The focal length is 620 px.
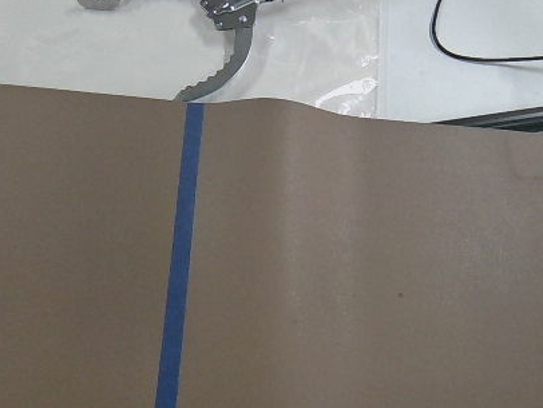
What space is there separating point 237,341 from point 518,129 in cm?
31.9

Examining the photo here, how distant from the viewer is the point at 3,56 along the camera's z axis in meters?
0.508

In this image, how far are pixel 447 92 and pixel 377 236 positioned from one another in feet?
0.782

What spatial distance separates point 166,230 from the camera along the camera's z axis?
345 millimetres

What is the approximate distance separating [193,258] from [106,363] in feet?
0.223

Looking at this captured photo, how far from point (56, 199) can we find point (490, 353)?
249 millimetres

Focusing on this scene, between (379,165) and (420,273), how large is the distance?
0.072 meters

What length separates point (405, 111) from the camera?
0.525 meters

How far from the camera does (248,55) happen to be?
20.46 inches

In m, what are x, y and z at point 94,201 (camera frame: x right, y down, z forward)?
(-0.096, -0.001, 0.349)

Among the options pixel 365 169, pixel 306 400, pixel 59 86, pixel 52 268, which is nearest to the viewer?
pixel 306 400

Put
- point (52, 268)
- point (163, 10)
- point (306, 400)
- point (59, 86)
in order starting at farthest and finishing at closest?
point (163, 10) > point (59, 86) > point (52, 268) > point (306, 400)

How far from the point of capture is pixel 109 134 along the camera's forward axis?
368mm

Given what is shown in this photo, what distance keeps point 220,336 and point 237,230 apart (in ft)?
0.197

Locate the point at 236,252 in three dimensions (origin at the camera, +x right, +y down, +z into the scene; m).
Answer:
(-0.019, 0.026, 0.342)

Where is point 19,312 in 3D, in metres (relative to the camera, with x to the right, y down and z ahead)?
(-0.124, 0.054, 0.319)

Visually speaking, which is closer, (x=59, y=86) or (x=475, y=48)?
(x=59, y=86)

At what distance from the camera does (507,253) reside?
1.166 ft

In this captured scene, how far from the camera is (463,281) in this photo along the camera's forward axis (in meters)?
0.345

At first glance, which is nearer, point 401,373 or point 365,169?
point 401,373

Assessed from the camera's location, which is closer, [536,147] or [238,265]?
[238,265]

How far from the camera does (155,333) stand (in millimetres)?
319

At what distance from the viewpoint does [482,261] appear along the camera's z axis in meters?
0.352
